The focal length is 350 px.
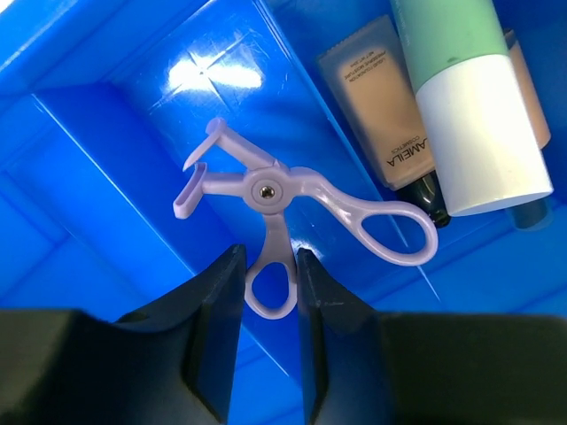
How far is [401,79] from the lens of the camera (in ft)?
0.459

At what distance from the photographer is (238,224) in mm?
201

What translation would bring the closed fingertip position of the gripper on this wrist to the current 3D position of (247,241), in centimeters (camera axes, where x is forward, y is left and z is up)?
(5.5, 1.5, 0.2)

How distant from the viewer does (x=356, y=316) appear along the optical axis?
0.075 m

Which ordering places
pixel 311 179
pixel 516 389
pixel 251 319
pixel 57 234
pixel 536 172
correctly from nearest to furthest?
pixel 516 389
pixel 536 172
pixel 311 179
pixel 251 319
pixel 57 234

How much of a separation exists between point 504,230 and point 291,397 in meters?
0.136

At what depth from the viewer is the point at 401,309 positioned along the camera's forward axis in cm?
17.3

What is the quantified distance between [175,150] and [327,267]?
0.109 meters

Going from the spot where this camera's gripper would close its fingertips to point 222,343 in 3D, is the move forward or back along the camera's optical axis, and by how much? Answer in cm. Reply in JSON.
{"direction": "back", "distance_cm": 3.9}

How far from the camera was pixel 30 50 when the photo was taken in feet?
0.320

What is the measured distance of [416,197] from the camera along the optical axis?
0.165 metres

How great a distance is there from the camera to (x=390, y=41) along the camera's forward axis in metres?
0.135

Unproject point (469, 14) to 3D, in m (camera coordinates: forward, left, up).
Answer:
(0.108, -0.059, 0.063)

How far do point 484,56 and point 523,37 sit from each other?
45mm

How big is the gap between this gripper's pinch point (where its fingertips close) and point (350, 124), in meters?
0.067

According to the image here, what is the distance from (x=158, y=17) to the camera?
0.140 metres

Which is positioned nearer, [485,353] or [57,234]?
[485,353]

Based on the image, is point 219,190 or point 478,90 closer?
point 478,90

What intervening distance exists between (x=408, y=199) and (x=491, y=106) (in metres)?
0.069

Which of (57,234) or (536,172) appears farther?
(57,234)

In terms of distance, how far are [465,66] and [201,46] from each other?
11.7 cm

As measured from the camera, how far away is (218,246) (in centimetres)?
18.4

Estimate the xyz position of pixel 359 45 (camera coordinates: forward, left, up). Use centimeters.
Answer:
(13.8, -3.0, 6.8)

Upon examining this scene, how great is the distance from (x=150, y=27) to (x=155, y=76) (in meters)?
0.028

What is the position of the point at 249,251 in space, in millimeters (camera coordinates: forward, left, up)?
(207, 20, -21)

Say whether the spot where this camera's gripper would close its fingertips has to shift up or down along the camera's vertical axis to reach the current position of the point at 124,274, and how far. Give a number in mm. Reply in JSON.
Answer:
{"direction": "down", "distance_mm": 20}

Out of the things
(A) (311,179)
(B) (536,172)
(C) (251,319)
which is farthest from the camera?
(C) (251,319)
